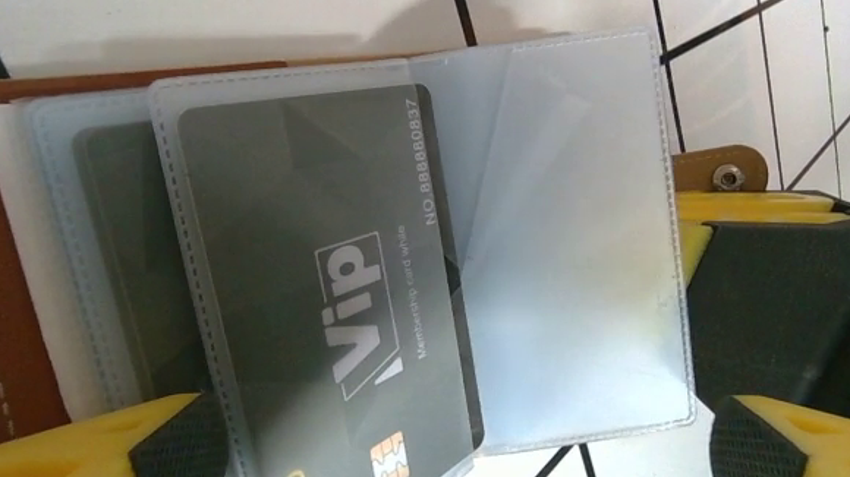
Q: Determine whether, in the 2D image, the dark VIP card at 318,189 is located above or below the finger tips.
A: above
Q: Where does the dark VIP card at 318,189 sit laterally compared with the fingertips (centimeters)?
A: left by 2.7 centimeters
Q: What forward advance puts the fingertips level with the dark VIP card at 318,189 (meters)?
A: ~0.027 meters
